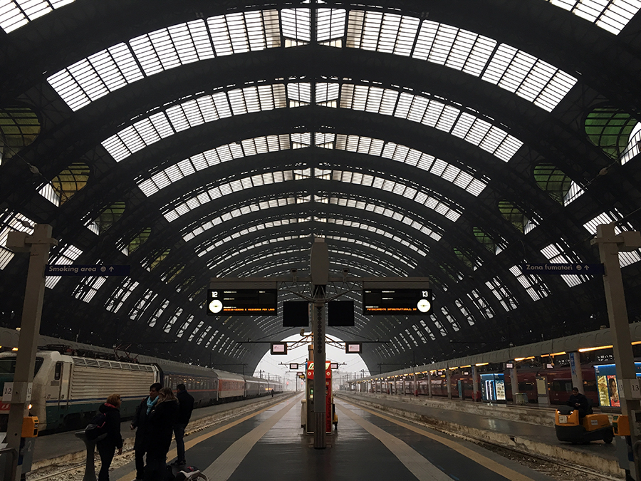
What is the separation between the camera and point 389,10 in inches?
1080

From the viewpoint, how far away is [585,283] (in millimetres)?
44375

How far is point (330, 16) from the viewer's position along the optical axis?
3086 cm

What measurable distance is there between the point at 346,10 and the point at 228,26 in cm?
726

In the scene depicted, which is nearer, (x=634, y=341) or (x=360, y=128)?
(x=634, y=341)

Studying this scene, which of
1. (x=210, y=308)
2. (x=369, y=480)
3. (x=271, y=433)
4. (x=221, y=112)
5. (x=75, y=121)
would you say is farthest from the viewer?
(x=221, y=112)

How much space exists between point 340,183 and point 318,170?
3228 millimetres

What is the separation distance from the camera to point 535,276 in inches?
2000

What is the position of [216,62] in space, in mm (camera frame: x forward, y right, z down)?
(33000, -6742, -11504)

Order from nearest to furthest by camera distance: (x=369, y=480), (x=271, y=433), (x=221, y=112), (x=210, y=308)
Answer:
1. (x=369, y=480)
2. (x=210, y=308)
3. (x=271, y=433)
4. (x=221, y=112)

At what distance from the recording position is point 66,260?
45281mm

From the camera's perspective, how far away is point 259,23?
102 feet

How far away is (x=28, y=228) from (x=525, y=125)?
36891 mm

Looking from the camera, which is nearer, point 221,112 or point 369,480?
point 369,480

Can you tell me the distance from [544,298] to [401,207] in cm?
1709

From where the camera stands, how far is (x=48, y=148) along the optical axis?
108 ft

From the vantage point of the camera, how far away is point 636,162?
1220 inches

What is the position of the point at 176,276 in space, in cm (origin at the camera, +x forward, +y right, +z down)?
(6600, -1864, 460)

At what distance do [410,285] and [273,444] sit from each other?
7052mm

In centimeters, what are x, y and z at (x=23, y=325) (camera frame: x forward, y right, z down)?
(1059, -617, 176)

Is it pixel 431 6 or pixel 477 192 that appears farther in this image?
pixel 477 192

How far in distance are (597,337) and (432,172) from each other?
22.4m

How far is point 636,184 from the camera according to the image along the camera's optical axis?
31531 mm
